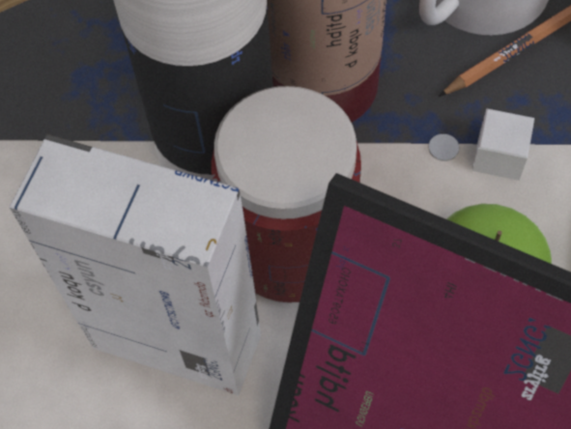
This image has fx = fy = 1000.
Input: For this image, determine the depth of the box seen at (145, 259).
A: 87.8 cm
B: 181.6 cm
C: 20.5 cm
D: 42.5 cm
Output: D: 42.5 cm
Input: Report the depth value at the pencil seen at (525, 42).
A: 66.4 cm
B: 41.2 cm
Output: A: 66.4 cm
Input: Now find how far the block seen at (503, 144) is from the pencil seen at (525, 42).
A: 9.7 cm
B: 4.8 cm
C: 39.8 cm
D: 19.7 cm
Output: A: 9.7 cm
